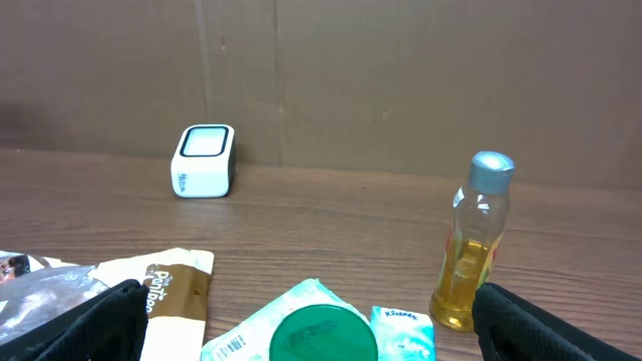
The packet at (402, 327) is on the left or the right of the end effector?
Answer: right
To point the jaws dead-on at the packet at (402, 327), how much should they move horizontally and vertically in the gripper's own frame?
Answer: 0.070 meters right; 0.154 meters down
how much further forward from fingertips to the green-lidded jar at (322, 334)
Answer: 0.063 meters
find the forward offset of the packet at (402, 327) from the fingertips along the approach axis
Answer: 0.124 meters
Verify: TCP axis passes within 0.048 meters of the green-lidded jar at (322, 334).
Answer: no
